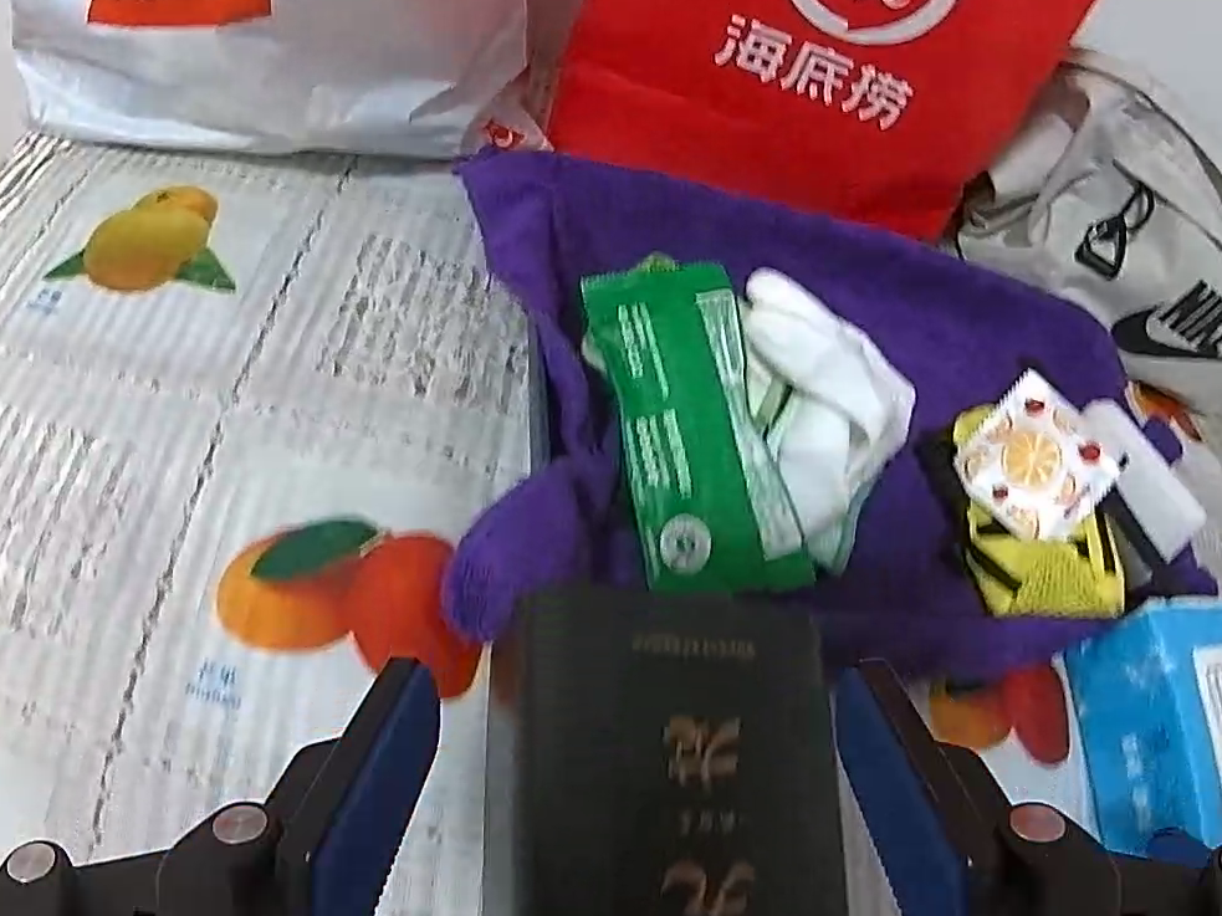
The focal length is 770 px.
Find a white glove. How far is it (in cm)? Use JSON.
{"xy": [831, 385], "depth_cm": 25.3}
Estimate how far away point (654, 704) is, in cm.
16.4
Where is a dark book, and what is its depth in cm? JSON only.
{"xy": [668, 856], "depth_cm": 14.6}
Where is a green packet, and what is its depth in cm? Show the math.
Location: (686, 420)
Edges: (621, 451), (753, 413)
Size in the image = √((753 − 621)² + (451 − 413)²) = 137 px
Actual size ≈ 4.8 cm
Distance from the camera = focal length × actual size / size in the image = 770 × 4.8 / 137 = 27.0 cm
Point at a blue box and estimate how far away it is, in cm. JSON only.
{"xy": [1166, 732], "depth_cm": 23.1}
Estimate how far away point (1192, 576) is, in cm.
30.5
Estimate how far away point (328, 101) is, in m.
0.264
